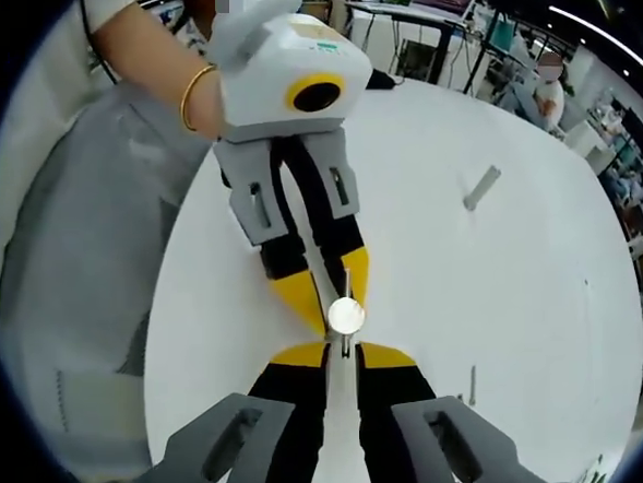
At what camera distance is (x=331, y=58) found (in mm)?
73

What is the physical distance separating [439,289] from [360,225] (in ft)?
0.312

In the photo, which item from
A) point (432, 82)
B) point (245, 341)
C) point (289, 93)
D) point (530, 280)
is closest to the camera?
point (289, 93)

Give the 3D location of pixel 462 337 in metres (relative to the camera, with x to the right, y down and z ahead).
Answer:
(0.124, 0.086, 0.165)

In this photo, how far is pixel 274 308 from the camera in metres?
0.179

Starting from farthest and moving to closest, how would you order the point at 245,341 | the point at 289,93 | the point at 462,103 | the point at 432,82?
1. the point at 432,82
2. the point at 462,103
3. the point at 245,341
4. the point at 289,93

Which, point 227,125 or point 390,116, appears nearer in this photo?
point 227,125

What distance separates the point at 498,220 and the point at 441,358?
187 mm

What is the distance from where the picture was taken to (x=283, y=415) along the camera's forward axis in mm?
50

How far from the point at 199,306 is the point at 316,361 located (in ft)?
0.441

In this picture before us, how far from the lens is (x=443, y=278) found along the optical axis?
0.192m

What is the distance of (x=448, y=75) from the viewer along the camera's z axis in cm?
137.4

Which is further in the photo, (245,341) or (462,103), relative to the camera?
(462,103)

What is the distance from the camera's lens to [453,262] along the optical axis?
19.9cm

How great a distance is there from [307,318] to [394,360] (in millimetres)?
60

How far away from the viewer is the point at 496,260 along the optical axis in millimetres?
200

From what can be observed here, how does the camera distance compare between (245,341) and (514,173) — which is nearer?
(245,341)

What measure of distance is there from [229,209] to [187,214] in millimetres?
52

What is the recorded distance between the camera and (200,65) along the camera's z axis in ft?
0.398

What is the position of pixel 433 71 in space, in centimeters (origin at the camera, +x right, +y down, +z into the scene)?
(38.5, -60.5, 58.1)

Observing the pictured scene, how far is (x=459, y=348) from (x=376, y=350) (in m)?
0.119

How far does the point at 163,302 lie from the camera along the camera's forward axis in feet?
0.573

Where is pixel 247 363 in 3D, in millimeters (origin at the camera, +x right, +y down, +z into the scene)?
(-59, 95, 157)
